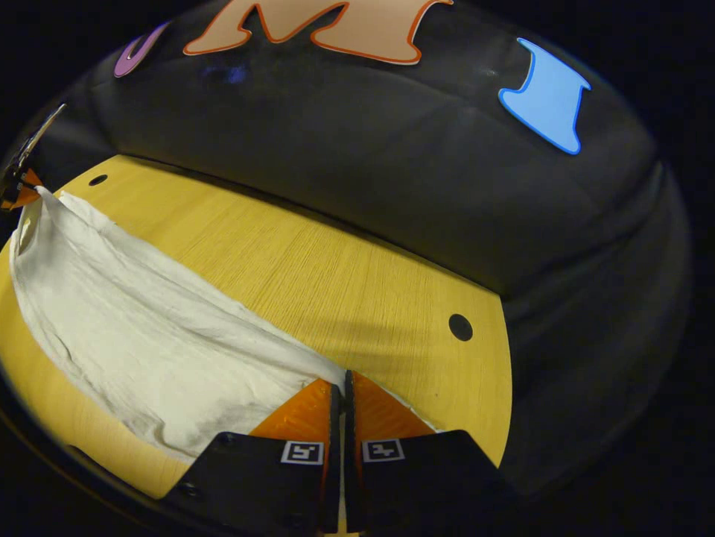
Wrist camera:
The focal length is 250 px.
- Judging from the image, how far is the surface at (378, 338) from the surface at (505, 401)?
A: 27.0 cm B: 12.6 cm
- A
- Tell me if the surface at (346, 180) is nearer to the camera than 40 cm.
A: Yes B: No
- A
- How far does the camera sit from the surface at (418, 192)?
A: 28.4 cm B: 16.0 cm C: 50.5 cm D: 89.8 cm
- A
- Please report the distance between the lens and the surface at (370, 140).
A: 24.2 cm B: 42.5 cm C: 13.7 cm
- A
